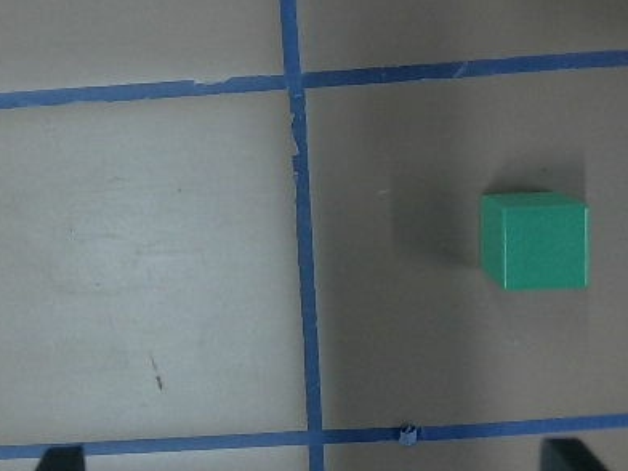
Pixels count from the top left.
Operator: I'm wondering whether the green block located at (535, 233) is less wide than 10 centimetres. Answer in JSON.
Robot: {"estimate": true}
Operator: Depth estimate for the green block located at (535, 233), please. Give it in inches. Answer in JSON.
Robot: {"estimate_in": 16.8}
